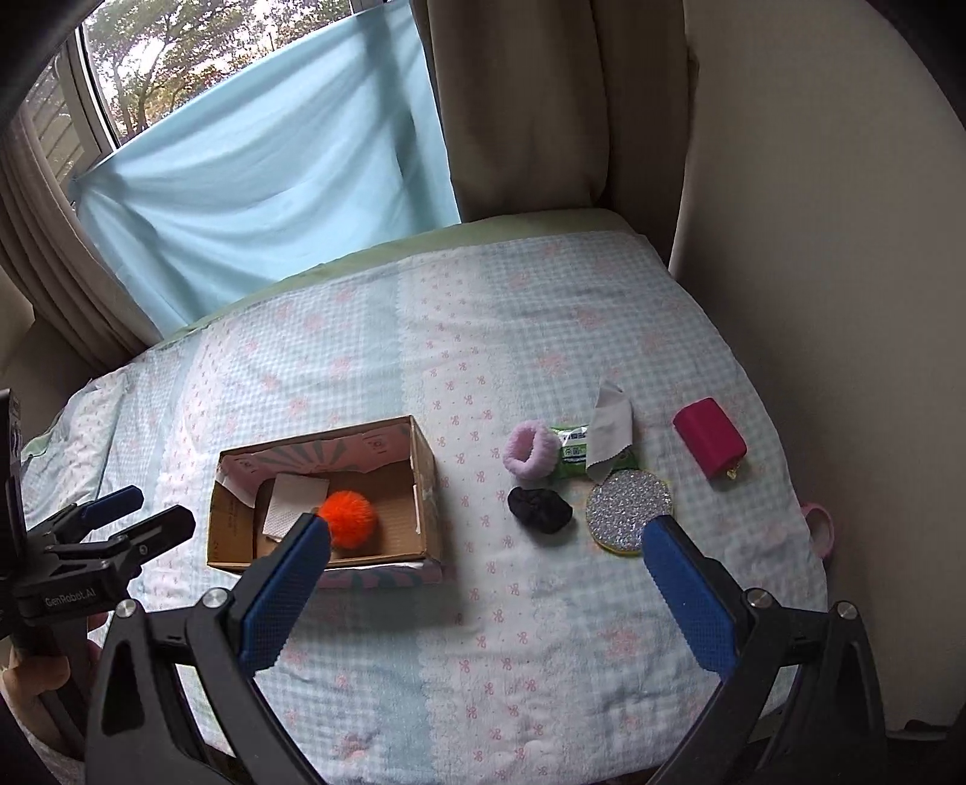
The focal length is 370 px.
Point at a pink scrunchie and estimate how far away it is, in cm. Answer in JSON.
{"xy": [531, 448], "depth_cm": 45.1}
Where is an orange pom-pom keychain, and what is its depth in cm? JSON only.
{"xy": [347, 511], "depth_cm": 42.2}
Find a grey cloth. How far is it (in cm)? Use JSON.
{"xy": [611, 423], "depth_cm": 44.9}
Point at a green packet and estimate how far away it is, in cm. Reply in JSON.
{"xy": [572, 459], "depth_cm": 45.1}
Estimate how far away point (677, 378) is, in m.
0.505
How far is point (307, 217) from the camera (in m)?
0.899
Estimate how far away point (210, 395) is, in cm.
65.9
